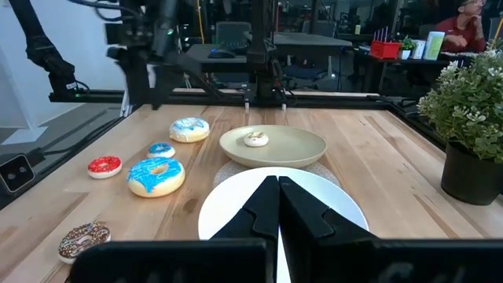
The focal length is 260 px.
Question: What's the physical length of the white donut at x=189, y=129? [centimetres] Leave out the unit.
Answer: 8.1

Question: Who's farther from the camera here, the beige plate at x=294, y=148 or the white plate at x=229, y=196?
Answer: beige plate

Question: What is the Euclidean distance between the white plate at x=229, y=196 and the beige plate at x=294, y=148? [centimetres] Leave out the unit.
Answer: 19.8

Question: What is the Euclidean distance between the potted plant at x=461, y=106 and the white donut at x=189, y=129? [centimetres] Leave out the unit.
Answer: 44.9

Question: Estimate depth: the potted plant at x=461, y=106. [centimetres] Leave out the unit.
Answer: 32.4

